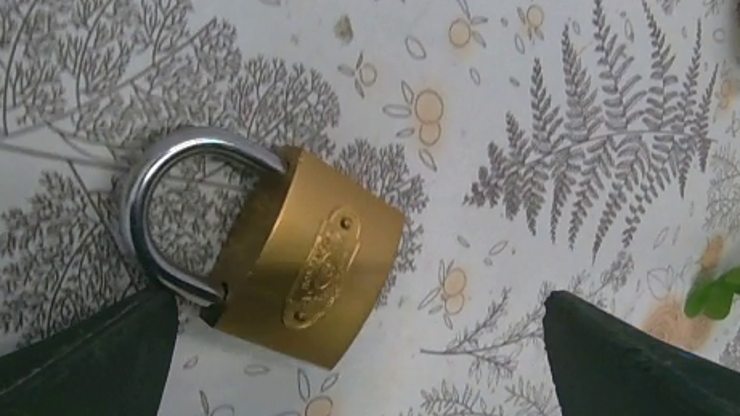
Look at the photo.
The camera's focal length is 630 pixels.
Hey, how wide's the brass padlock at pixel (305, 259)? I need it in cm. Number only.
4.6
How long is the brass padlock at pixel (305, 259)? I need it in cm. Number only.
6.9
